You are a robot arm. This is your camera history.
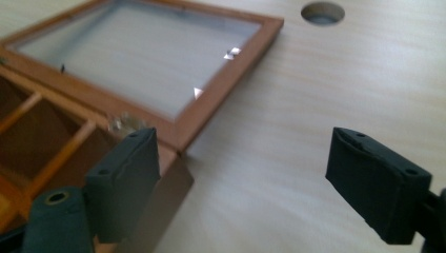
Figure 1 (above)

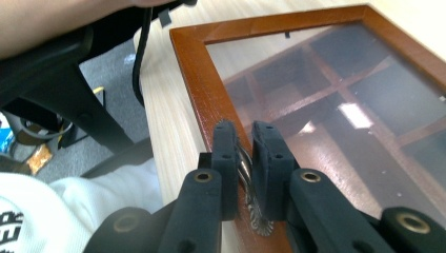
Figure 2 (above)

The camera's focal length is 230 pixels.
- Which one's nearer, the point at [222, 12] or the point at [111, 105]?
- The point at [222, 12] is nearer the lens.
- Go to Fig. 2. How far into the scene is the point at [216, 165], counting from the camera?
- That's 83 mm.
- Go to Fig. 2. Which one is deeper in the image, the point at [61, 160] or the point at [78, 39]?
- The point at [61, 160] lies farther out.
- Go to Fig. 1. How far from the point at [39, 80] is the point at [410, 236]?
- They're about 253 mm apart.
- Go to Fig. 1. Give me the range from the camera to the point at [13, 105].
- Maybe 216 mm.
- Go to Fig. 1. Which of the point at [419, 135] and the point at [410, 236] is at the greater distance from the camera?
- The point at [419, 135].
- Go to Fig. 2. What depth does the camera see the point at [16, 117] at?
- 1355 mm, roughly.
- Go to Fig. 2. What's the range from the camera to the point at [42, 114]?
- That's 1325 mm.
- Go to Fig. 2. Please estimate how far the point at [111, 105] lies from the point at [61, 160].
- Close to 459 mm.
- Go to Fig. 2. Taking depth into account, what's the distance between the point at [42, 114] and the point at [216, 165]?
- Best guess: 1628 mm.
